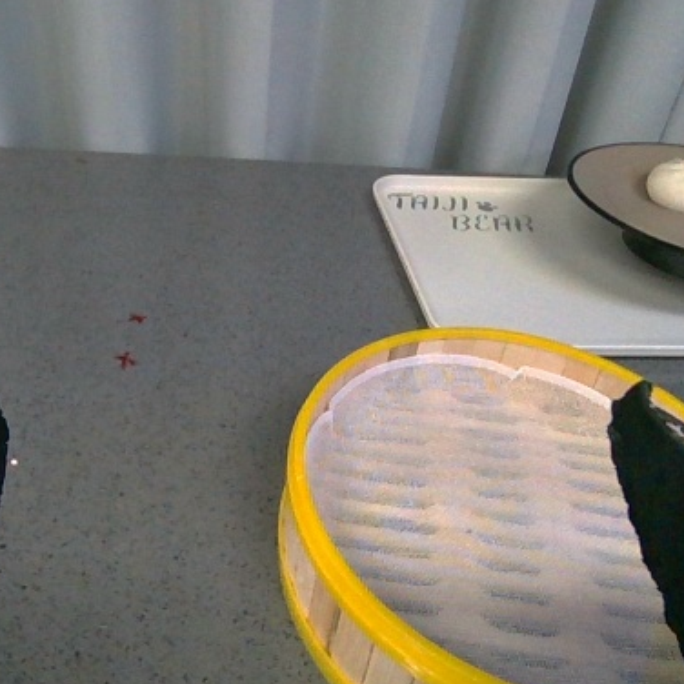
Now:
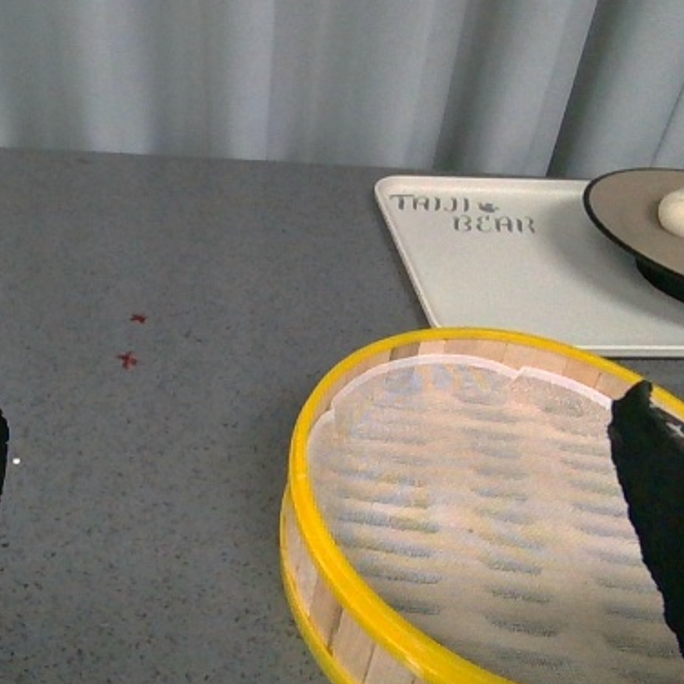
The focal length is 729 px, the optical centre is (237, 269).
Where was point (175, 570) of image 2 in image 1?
[173, 571]
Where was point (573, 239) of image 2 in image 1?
[571, 237]
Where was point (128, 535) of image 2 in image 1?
[126, 537]
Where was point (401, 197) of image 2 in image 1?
[399, 196]
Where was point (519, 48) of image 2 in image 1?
[518, 46]
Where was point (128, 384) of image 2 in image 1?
[126, 385]
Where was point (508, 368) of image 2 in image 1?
[507, 368]
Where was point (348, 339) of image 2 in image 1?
[346, 339]
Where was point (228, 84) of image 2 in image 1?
[226, 83]
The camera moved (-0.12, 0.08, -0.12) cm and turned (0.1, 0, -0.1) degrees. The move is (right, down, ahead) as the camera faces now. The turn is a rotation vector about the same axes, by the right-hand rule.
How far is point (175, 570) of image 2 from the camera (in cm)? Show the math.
Match in image 1: (173, 571)
Lens distortion: small
Without the rotation = (173, 571) rotated by (-0.1, 0, 0.1) degrees = (172, 572)
Parallax in x = 172 − 175 = -3 px, too small to triangulate
Estimated depth ≈ 34.8 cm
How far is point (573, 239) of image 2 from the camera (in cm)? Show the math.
Match in image 1: (571, 237)
Lens distortion: small
Without the rotation = (571, 237) rotated by (-0.1, 0, 0.1) degrees = (571, 239)
Parallax in x = 571 − 573 = -2 px, too small to triangulate
Estimated depth ≈ 66.1 cm
